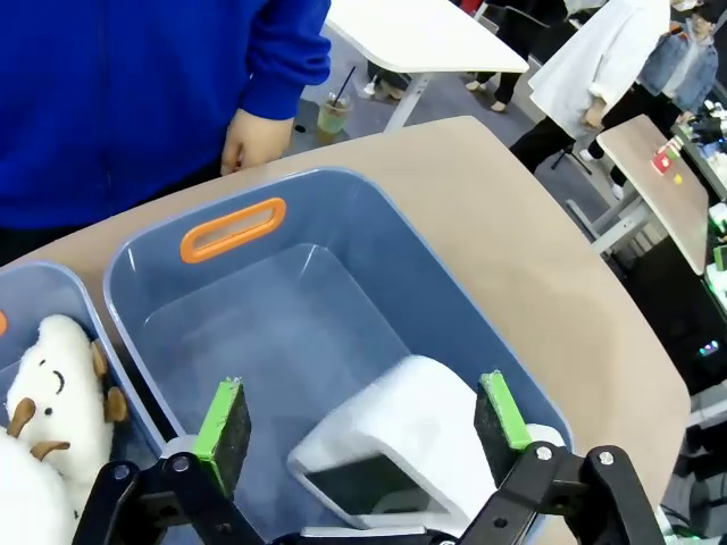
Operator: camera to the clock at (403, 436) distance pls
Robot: 15.8 cm.
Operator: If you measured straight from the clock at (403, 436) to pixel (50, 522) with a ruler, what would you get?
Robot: 18.7 cm.
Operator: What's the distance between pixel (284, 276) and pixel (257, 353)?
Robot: 7.0 cm.
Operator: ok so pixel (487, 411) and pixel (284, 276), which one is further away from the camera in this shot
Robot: Pixel (284, 276).
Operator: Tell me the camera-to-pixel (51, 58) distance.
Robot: 19.7 cm.
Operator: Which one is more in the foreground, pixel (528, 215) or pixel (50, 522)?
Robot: Pixel (50, 522).
